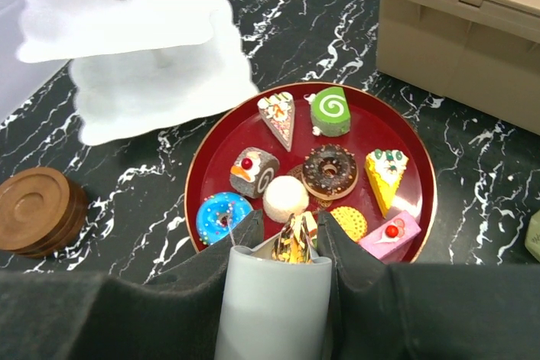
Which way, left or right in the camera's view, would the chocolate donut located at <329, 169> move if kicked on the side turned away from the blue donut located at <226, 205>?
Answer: left
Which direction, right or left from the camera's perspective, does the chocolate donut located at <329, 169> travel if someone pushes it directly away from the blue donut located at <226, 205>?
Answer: right
